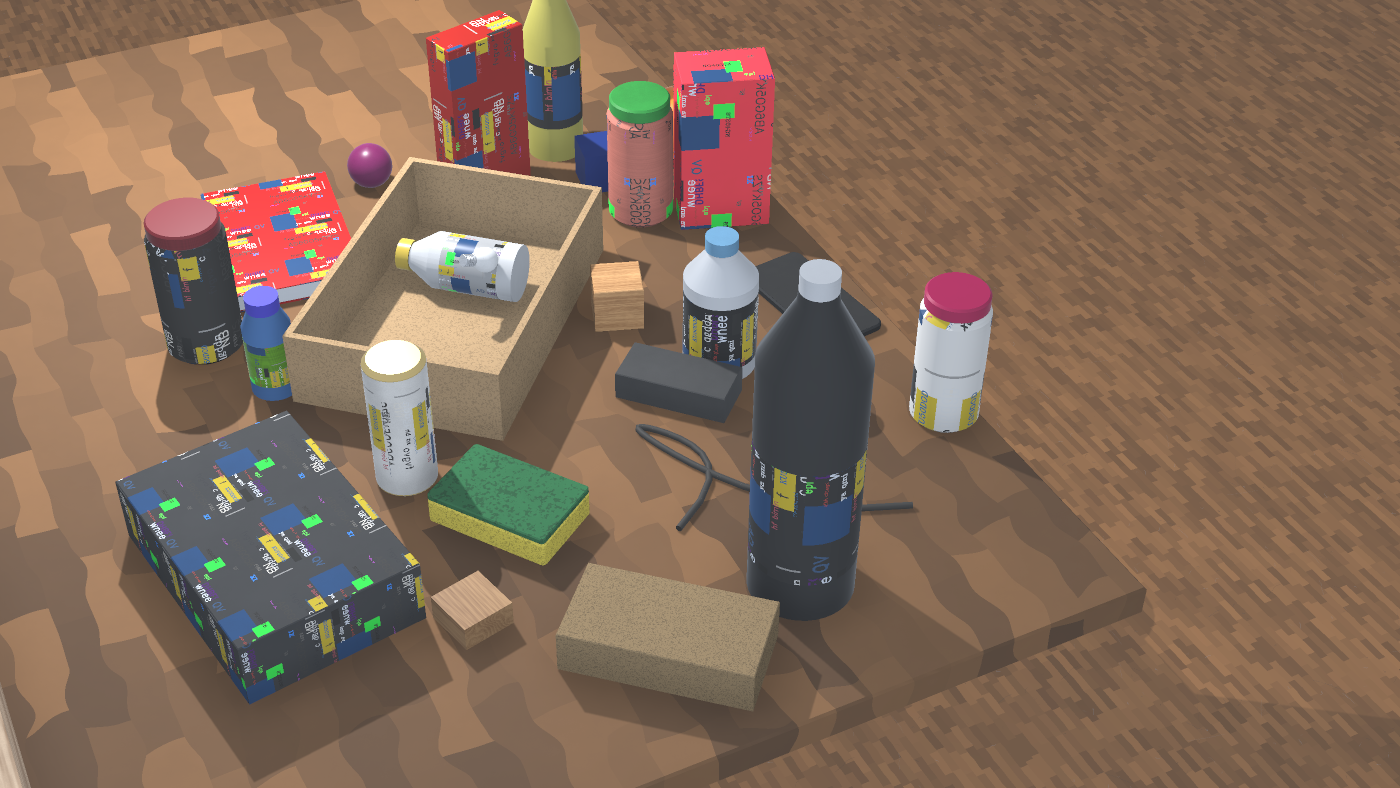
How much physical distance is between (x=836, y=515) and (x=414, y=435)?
0.368m

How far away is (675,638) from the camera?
1418 millimetres

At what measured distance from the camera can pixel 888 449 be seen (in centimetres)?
164.7

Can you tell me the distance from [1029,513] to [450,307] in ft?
1.927

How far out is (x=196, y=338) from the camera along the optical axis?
5.575 feet

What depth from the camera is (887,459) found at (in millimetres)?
1637

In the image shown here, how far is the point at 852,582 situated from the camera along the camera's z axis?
1.497 meters

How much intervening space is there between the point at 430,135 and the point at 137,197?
31.5cm

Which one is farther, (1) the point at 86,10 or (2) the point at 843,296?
(1) the point at 86,10

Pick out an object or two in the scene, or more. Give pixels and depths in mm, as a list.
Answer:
- can (400, 417): 1532 mm
- ball (369, 165): 1922 mm

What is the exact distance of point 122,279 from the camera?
5.991 feet

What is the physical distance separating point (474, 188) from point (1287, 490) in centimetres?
133.5

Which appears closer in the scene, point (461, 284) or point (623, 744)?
point (623, 744)

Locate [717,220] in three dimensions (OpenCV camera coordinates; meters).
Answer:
(0.018, -0.176, 1.899)

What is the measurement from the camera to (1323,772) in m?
2.235

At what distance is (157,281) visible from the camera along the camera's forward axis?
1.670m

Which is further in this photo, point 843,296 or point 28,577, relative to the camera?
point 843,296

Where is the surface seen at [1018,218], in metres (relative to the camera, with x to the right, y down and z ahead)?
(0.532, -0.293, 3.124)
